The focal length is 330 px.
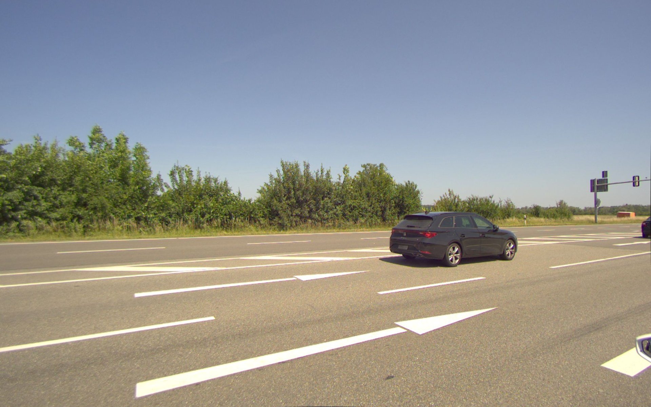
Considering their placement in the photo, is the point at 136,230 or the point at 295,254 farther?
the point at 136,230

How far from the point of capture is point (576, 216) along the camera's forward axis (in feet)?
150

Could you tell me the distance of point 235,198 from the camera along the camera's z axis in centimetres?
2259

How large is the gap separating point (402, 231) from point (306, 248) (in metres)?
4.37

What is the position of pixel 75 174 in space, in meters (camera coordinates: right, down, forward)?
(-13.16, -1.59, 17.41)

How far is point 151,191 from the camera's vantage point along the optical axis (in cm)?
1987

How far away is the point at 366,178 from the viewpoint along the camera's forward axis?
29617 mm

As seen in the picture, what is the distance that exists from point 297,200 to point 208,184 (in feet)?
19.6

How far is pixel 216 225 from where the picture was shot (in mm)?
20865

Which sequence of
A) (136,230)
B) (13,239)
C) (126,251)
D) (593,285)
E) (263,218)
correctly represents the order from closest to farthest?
(593,285) → (126,251) → (13,239) → (136,230) → (263,218)

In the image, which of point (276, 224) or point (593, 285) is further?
point (276, 224)

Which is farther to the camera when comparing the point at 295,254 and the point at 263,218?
the point at 263,218

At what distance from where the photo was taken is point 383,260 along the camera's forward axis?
9.25 metres

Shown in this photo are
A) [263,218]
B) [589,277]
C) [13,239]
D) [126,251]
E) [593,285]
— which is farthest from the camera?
[263,218]

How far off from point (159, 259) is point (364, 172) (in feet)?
67.7

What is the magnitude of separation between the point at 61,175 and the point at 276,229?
1114 cm

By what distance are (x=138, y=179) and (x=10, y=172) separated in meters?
5.21

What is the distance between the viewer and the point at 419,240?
27.2ft

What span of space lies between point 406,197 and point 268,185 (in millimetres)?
12029

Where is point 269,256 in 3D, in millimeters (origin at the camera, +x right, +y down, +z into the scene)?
(-1715, 1427, 9799)

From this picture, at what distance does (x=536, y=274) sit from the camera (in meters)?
7.80

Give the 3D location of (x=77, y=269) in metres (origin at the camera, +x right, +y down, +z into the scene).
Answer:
(-5.54, 1.35, 7.39)

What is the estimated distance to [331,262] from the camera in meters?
8.96
